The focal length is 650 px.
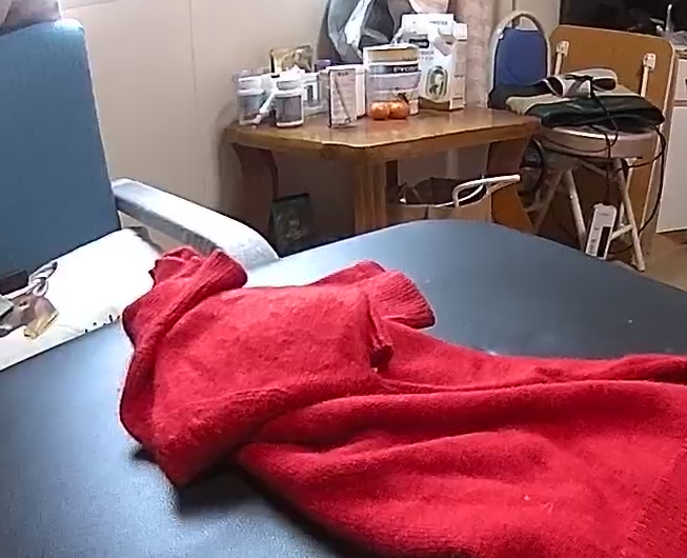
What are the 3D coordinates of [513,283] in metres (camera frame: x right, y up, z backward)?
(0.174, -0.002, -0.657)

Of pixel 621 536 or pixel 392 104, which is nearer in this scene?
pixel 621 536

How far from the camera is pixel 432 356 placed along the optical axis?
47.2cm

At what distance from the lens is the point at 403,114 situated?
55.77 inches

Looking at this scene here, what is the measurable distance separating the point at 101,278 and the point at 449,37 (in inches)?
37.96

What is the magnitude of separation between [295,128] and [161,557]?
44.96 inches

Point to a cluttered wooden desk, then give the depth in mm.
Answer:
(386, 131), 1305 mm

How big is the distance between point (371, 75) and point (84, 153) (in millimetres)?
631

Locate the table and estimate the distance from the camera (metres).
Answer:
(51, 530), 0.378 metres

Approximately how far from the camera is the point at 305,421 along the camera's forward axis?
39.3cm

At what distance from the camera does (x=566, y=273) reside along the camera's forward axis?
2.215 feet

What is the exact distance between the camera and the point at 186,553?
352 millimetres

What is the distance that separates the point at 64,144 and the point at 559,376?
965 mm

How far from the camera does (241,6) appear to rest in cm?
148.0

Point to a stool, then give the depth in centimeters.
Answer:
(597, 140), 157.8 centimeters

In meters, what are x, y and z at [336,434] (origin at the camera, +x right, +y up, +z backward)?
(-0.005, -0.094, -0.389)

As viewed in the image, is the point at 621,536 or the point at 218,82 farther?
the point at 218,82

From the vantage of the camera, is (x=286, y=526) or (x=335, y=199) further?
(x=335, y=199)

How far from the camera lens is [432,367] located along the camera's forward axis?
0.460 meters

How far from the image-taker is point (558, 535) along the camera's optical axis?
0.281 metres
